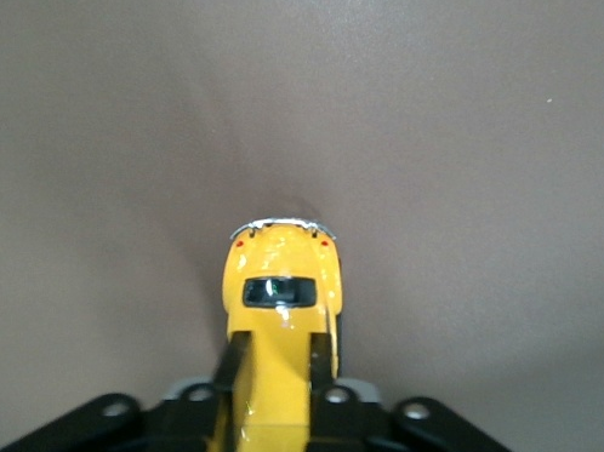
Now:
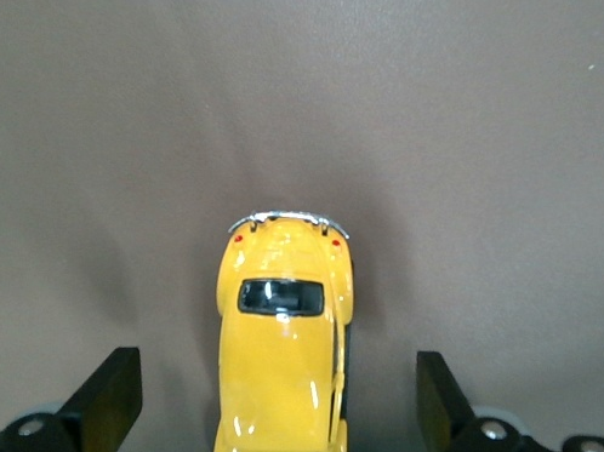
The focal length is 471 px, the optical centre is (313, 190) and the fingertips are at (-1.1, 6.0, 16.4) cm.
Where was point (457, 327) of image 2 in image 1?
[432, 326]
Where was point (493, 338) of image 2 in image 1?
[463, 337]
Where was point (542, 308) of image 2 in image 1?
[507, 310]
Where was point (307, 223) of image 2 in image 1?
[299, 227]
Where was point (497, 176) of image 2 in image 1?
[468, 194]
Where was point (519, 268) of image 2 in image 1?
[487, 275]
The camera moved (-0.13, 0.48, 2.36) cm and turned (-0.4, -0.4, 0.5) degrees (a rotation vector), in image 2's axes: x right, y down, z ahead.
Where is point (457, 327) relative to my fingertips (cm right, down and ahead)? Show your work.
In image 1: (432, 326)
Lens distortion: small
Without the rotation = (432, 326) rotated by (0.4, 0.4, -0.5) degrees = (436, 322)
Shift in x = 436 - 457 = -21 px
Pixels from centre = 436 - 313 = 123 px
Depth = (focal length * move right - pixels from centre * move ahead) / shift = (471 * (-0.13) - 123 * 2.36) / (-21) = (-61.23 - 290.28) / (-21) = -351.51 / (-21) = 16.7 cm
Right of the camera = (x - centre x) * depth / focal length = (457 - 313) * 16.7 / 471 = 5.1 cm
Down from the camera = (y - centre y) * depth / focal length = (327 - 190) * 16.7 / 471 = 4.9 cm
Offset = (right, down, depth) - fingertips = (5.1, 4.9, 16.7) - (-1.1, 6.0, 16.4) = (6.2, -1.1, 0.3) cm
If I closed now, would that point be between the fingertips? no
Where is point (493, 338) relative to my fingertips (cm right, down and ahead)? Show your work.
In image 1: (463, 337)
Lens distortion: small
Without the rotation = (463, 337) rotated by (0.4, 0.4, -0.5) degrees = (468, 332)
Shift in x = 468 - 493 = -25 px
Pixels from centre = 468 - 313 = 155 px
Depth = (focal length * move right - pixels from centre * move ahead) / shift = (471 * (-0.13) - 155 * 2.36) / (-25) = (-61.23 - 365.8) / (-25) = -427.03 / (-25) = 17.1 cm
Right of the camera = (x - centre x) * depth / focal length = (493 - 313) * 17.1 / 471 = 6.5 cm
Down from the camera = (y - centre y) * depth / focal length = (338 - 190) * 17.1 / 471 = 5.4 cm
Offset = (right, down, depth) - fingertips = (6.5, 5.4, 17.1) - (-1.1, 6.0, 16.4) = (7.6, -0.6, 0.7) cm
If I closed now, would that point be between the fingertips? no
